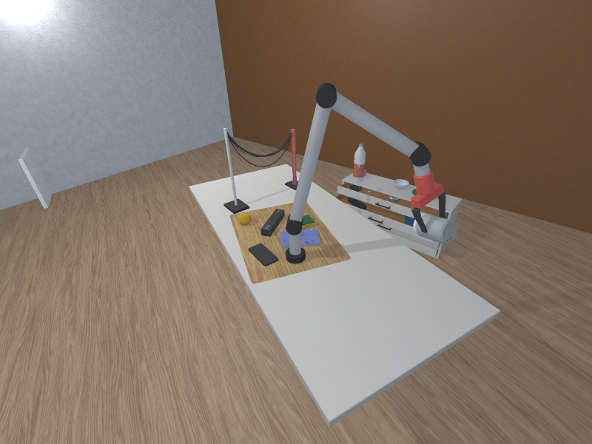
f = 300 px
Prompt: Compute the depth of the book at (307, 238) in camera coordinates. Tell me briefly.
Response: Roughly 1.35 m.

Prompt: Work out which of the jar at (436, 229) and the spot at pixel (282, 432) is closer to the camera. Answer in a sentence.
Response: The jar at (436, 229) is in front.

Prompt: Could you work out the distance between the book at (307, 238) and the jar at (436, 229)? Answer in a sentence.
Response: It's about 0.53 m.

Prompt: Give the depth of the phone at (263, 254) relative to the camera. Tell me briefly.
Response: Roughly 1.27 m from the viewpoint.

